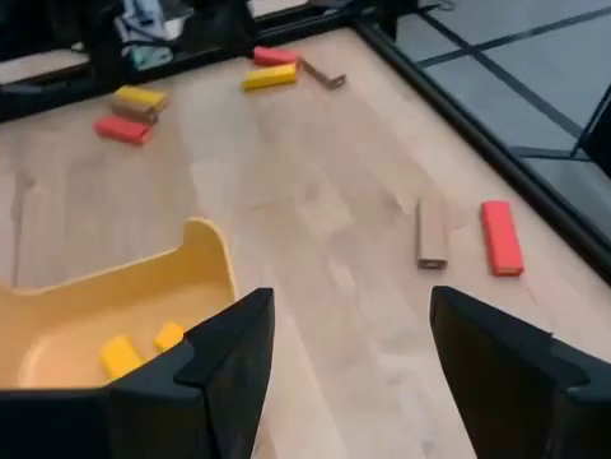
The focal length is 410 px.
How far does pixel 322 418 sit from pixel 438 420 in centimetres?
8.1

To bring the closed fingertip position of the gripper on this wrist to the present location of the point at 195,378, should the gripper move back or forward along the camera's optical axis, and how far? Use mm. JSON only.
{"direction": "back", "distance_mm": 49}

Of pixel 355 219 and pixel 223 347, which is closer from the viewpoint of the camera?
pixel 223 347

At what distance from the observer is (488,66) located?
201.0cm

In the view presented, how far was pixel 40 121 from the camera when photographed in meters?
0.57

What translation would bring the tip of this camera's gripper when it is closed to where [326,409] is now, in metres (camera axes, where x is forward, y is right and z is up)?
(0.185, 0.001, -0.110)

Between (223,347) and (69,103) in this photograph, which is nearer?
(223,347)

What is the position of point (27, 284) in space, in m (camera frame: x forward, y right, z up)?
(0.394, -0.263, -0.053)

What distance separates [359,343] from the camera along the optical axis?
322 mm

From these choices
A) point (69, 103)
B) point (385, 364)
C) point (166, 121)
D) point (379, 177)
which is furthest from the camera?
point (69, 103)

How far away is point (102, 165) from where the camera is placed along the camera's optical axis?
0.50 m

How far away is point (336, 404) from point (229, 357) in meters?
0.25

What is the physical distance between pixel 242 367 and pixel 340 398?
0.25 metres

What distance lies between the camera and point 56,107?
58.7 cm

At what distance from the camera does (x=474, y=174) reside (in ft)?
1.39

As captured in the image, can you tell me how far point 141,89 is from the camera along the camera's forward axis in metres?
0.60

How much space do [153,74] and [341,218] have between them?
38.8 centimetres

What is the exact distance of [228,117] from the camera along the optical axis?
530 mm

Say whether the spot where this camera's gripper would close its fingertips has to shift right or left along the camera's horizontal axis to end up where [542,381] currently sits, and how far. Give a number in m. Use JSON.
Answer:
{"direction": "right", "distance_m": 0.023}

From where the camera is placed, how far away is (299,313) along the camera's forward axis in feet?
1.13

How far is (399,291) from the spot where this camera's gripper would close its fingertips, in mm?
251

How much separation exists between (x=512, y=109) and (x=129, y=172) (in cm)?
178.0

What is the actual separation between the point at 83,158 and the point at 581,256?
546 mm

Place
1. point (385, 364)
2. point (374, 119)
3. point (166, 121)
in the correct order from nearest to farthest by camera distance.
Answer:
point (385, 364), point (374, 119), point (166, 121)

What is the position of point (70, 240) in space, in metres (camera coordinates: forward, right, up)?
(0.424, -0.239, -0.011)

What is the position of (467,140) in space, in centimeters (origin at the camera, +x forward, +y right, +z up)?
(45.4, 18.2, 9.9)

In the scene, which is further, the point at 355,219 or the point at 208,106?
the point at 208,106
